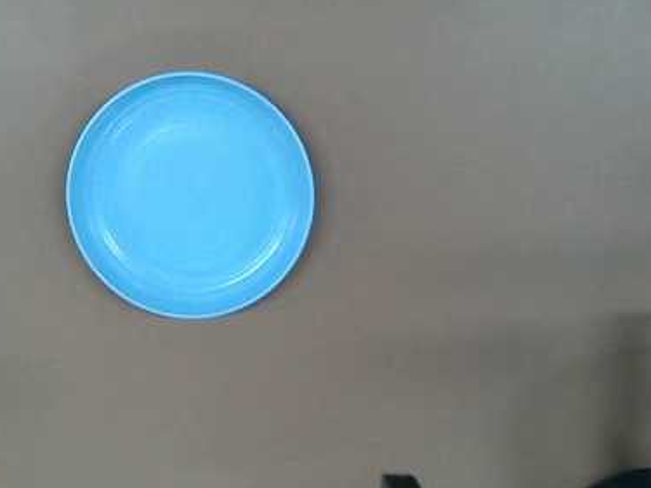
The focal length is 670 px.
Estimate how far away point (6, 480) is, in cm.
62.4
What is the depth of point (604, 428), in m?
0.601
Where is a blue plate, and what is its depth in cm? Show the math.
Location: (188, 174)
Opposite edges: (68, 194), (313, 194)
Size in pixels = 313 − 68 = 245 px
Actual size ≈ 19.9 cm
Depth = focal length × actual size ÷ size in pixels = 670 × 19.9 ÷ 245 = 54.4 cm
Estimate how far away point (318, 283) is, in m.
0.579
